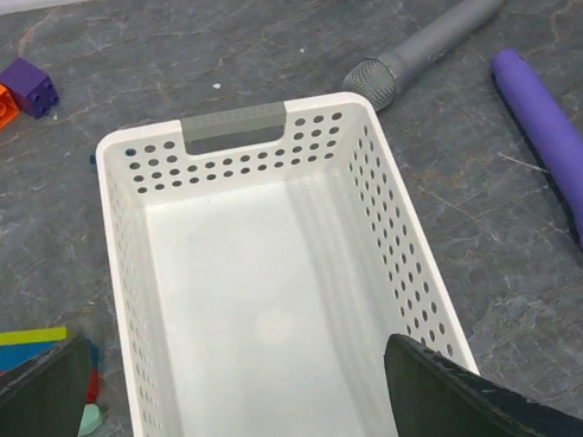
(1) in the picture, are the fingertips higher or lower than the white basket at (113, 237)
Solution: In the picture, the fingertips appear lower than the white basket at (113, 237).
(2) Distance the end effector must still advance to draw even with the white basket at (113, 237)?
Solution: 0.162 m more.
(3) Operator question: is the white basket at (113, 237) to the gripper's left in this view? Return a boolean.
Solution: True
